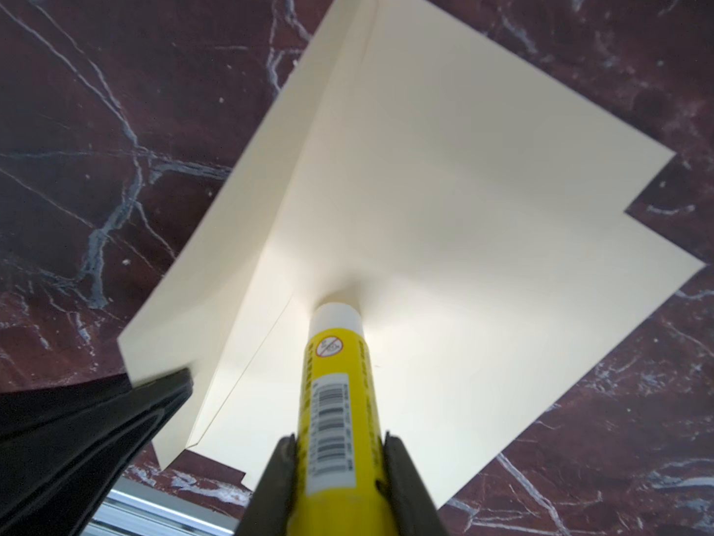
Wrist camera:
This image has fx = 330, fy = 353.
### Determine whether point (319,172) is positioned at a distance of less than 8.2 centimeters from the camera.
no

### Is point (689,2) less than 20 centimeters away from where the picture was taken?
yes

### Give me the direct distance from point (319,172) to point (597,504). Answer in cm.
22.9 centimeters

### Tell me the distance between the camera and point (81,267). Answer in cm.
14.5 centimeters

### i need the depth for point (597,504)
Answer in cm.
19.6 centimeters

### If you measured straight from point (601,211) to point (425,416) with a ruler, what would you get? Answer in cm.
11.5 centimeters

